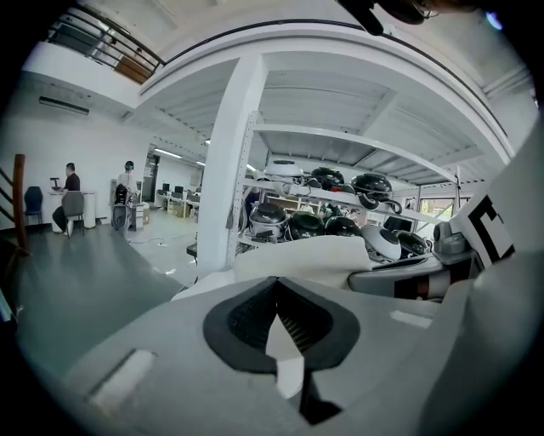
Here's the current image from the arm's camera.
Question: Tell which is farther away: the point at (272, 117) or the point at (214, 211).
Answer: point at (272, 117)

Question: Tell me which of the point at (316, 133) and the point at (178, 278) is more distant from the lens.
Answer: point at (178, 278)

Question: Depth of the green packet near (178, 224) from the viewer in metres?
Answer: green packet not visible

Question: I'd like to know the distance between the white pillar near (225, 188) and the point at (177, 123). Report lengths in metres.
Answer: 3.173

